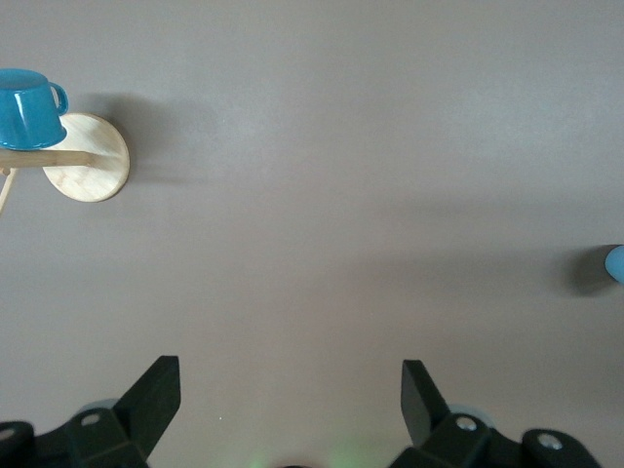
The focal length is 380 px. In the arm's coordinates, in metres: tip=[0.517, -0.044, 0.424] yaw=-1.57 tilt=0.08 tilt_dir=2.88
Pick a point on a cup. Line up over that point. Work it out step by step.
Cup: pixel (31, 126)
Where the gripper would land: (314, 233)
Error right in the picture ≈ -0.311 m
Error up in the picture ≈ 0.150 m
Picture right, in the arm's axes = (cos(yaw), sin(yaw)) = (cos(-1.57), sin(-1.57)) = (0.001, -1.000)
Picture up, in the arm's axes = (-sin(yaw), cos(yaw)) = (1.000, 0.001)
Move = error right * picture right + error up * picture up = -0.311 * (0.001, -1.000) + 0.150 * (1.000, 0.001) = (0.150, 0.311) m
New position = tip + move = (0.517, -0.044) + (0.150, 0.311) = (0.667, 0.267) m
Length of the move = sqrt(0.150^2 + 0.311^2) = 0.345 m
Lined up already (within 0.02 m)? 0.345 >= 0.02, so no
